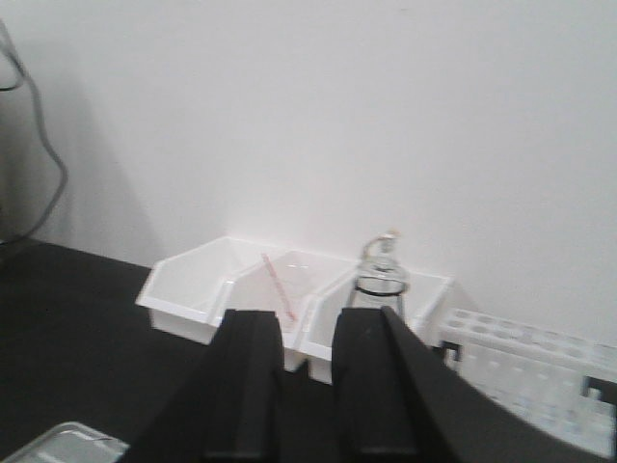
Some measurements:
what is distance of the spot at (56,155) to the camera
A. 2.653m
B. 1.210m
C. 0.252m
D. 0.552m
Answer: B
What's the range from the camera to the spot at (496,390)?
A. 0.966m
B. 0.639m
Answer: B
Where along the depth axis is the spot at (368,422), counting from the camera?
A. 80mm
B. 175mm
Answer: A
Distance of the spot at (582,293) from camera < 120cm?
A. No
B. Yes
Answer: B
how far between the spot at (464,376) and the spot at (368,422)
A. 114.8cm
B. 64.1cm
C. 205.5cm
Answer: B
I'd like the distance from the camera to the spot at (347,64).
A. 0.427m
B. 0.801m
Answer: B
